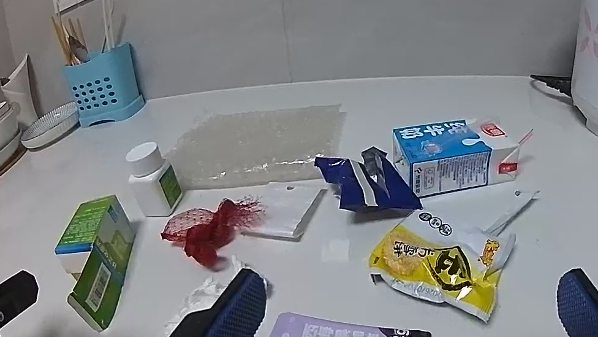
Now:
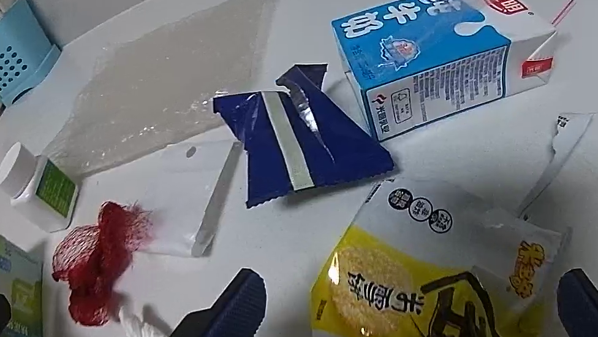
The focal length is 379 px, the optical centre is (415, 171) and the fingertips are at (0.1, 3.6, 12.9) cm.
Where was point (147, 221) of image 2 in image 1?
[260, 213]
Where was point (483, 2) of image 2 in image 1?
[480, 129]
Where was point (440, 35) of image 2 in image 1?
[453, 143]
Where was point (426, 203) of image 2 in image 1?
[438, 220]
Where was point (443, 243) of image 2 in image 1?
[445, 238]
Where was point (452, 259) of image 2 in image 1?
[450, 243]
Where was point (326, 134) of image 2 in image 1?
[388, 183]
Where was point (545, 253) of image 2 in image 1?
[499, 245]
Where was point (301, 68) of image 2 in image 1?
[376, 149]
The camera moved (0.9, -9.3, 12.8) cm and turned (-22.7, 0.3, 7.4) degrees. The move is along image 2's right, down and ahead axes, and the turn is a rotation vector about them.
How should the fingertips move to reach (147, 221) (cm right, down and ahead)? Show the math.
In image 1: (260, 213)
Lens distortion: noticeable, but triangulation still works here
With the camera's turn undone = (260, 213) rotated by (22.7, -0.3, -7.4) degrees = (251, 81)
Shift in y = 81 - 221 = -140 px
Pixels from centre = 81 - 171 = -90 px
Depth = (focal length × move down - pixels from centre × move ahead) / shift = (379 × (-9.3) - (-90) × 12.8) / (-140) = (-3524.7 - (-1152)) / (-140) = -2372.7 / (-140) = 16.9 cm
Right of the camera ≈ -14.8 cm
Down from the camera ≈ 2.8 cm
From the fingertips = (right, down, depth) - fingertips = (-14.8, 2.8, 16.9) - (0.1, 3.6, 12.9) = (-14.9, -0.8, 4.0) cm
If I closed now, would that point be between the fingertips? no
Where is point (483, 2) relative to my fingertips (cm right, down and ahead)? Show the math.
In image 1: (480, 129)
Lens distortion: too large to triangulate
Estimated depth ≈ 19.2 cm
Right of the camera ≈ 3.8 cm
Down from the camera ≈ -9.3 cm
From the fingertips = (right, down, depth) - fingertips = (3.8, -9.3, 19.2) - (0.1, 3.6, 12.9) = (3.7, -12.9, 6.3) cm
If I closed now, would that point be between the fingertips? no
